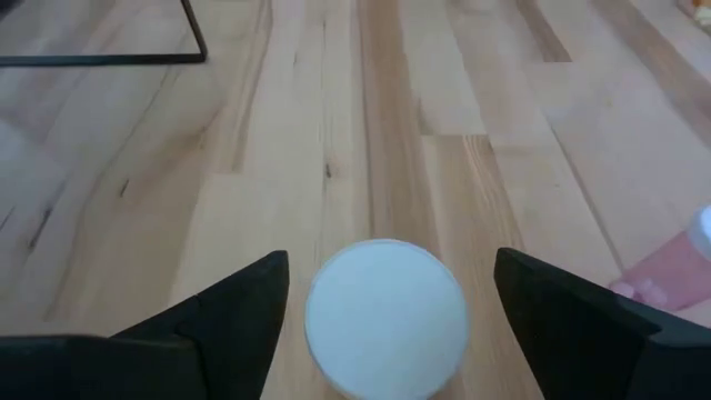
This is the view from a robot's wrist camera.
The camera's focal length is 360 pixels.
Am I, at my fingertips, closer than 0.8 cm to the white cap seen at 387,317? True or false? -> false
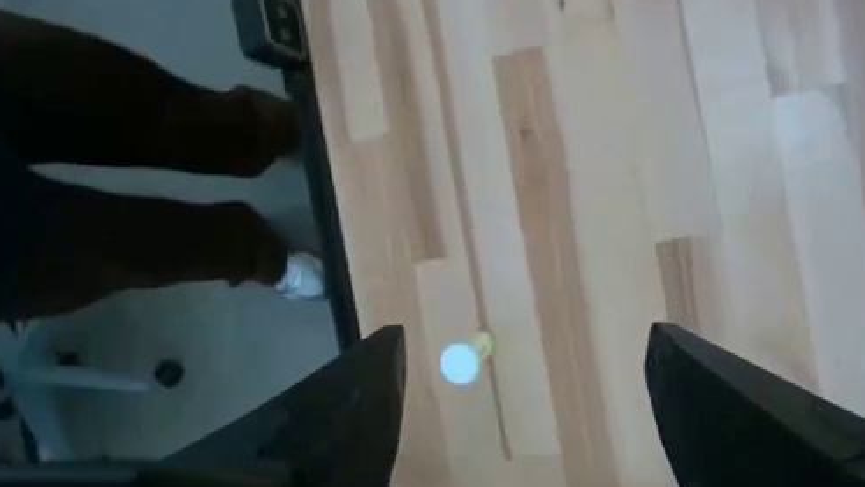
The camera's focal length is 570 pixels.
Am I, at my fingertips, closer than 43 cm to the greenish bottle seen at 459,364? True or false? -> true
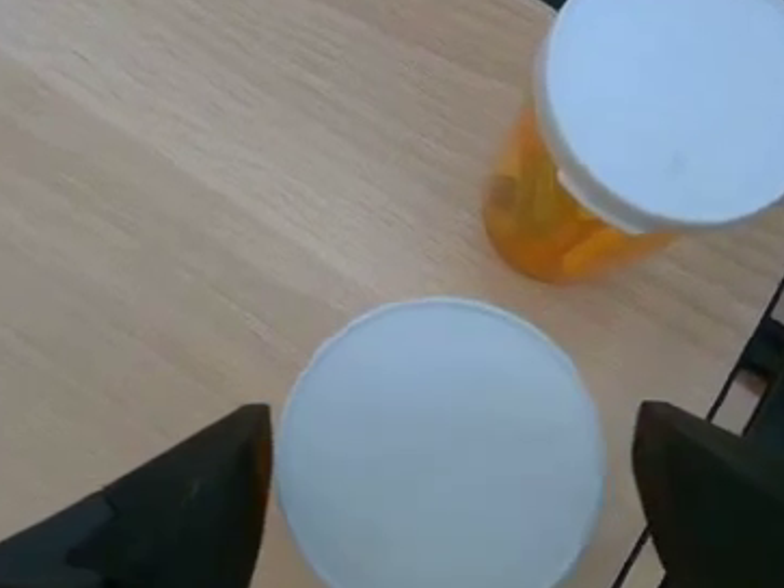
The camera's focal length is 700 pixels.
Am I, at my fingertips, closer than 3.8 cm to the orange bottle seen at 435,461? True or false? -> true
